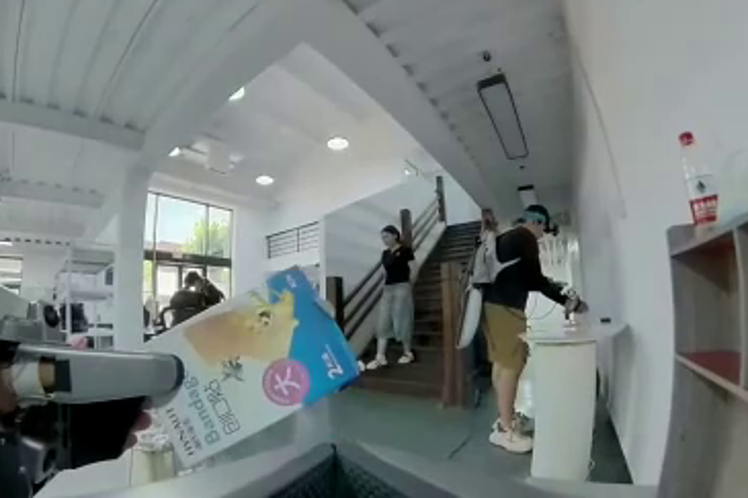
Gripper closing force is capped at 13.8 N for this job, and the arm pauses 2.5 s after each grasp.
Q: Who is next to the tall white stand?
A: A person in a dark top and tan shorts is standing next to the tall white stand.
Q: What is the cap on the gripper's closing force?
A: 13.8 N
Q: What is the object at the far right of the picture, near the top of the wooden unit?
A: It is a clear plastic bottle with a red cap and a red label.
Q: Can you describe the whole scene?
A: This is a bright indoor space with white walls, a dark staircase and large windows at the left. A gripper in the foreground is by a white, yellow and blue printed package, while one person stands on the stairs and another works at a tall white stand. Someone else can be seen near the windows in the background.
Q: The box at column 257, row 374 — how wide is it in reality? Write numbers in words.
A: three inches
